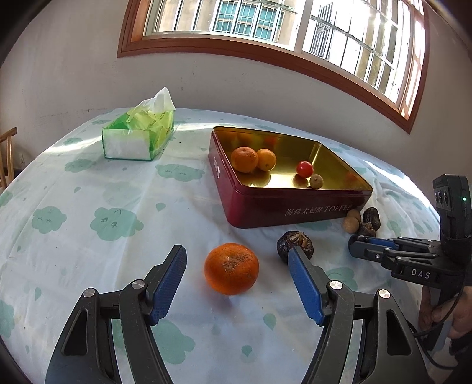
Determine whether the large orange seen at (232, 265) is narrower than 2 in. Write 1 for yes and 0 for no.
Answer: 1
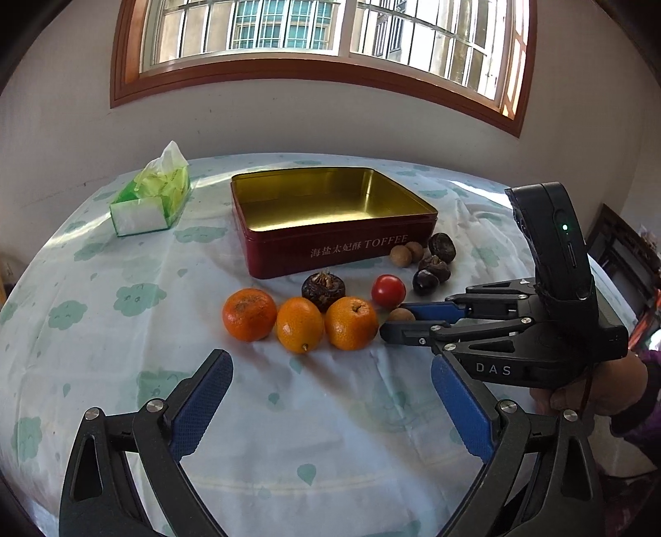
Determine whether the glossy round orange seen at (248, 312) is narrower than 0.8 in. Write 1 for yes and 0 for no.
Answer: 0
